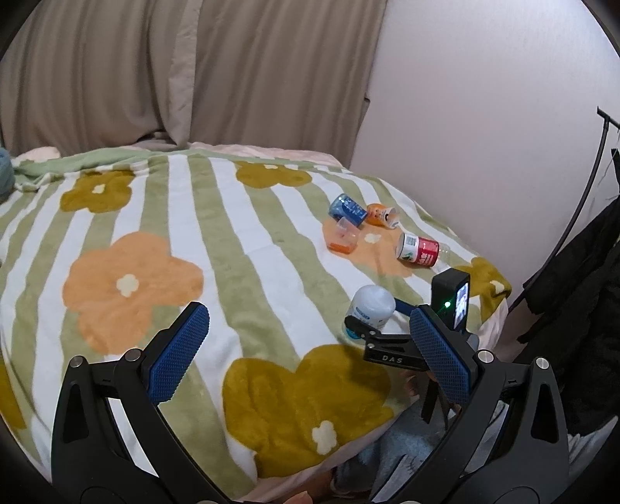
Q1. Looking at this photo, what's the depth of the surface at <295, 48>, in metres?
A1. 0.901 metres

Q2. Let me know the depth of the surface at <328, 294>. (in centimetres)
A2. 41.0 centimetres

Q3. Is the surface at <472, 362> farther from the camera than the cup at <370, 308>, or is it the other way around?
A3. The cup at <370, 308>

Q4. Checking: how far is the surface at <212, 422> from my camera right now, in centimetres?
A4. 19.2 centimetres

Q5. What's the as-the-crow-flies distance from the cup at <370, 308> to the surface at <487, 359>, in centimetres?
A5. 24.9 centimetres

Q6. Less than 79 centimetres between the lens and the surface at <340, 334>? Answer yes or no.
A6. Yes

